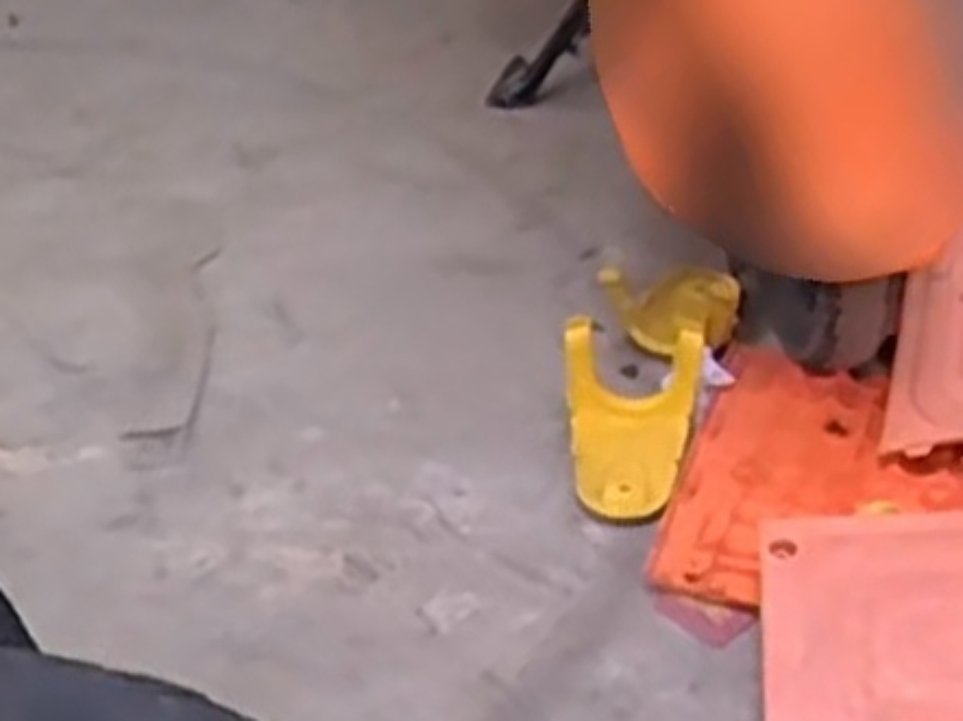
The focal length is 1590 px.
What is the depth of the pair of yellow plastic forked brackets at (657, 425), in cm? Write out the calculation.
Endpoints: (702, 268), (607, 521)
Real size ≈ 23.0 cm
Apparent size = √((702 − 607)² + (521 − 268)²) = 270 px
Distance = focal length × real size ÷ apparent size = 1590 × 23.0 ÷ 270 = 135.4 cm
